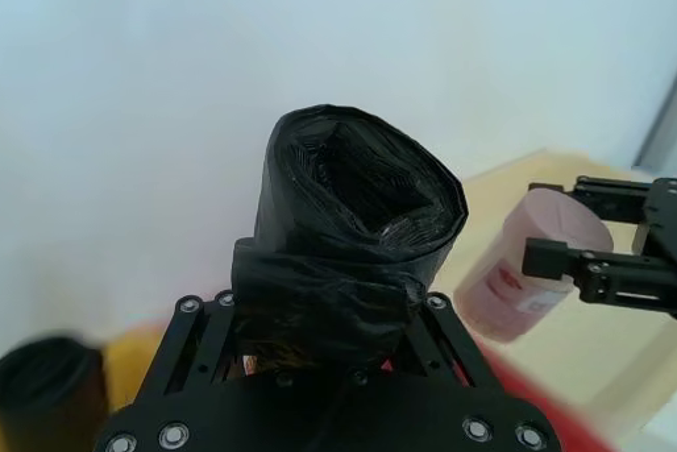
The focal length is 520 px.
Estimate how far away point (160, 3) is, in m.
0.260
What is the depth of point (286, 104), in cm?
34.7
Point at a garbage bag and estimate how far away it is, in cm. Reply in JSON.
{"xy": [307, 307], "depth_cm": 12.5}
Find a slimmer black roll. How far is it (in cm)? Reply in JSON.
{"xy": [46, 386], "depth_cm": 22.1}
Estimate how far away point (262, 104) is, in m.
0.333
